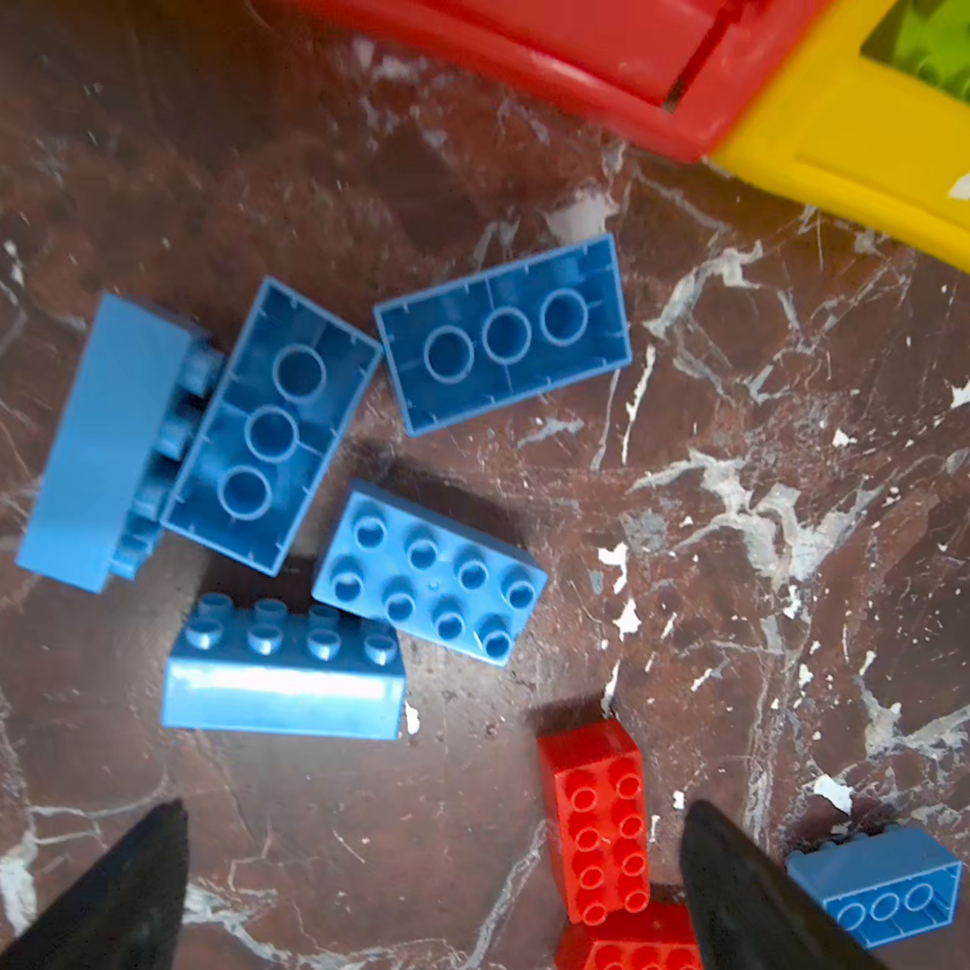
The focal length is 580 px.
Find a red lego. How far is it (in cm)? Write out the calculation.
Location: (585, 760)
Edges: (586, 726), (607, 913)
Size in pixels = sqrt((607 - 586)**2 + (913 - 726)**2) = 188 px
Actual size ~ 6.7 cm
Depth = focal length * actual size / size in pixels = 580 * 6.7 / 188 = 20.7 cm
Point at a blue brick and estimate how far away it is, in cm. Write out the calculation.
Location: (517, 329)
Edges: (390, 372), (622, 299)
Size in pixels = sqrt((622 - 390)**2 + (372 - 299)**2) = 243 px
Actual size ~ 6.4 cm
Depth = focal length * actual size / size in pixels = 580 * 6.4 / 243 = 15.3 cm
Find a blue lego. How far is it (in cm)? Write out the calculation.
Location: (147, 372)
Edges: (75, 585), (168, 313)
Size in pixels = sqrt((168 - 75)**2 + (585 - 313)**2) = 287 px
Actual size ~ 6.5 cm
Depth = focal length * actual size / size in pixels = 580 * 6.5 / 287 = 13.1 cm
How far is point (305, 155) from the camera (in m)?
0.152
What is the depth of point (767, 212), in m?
0.177
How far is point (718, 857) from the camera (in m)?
0.082
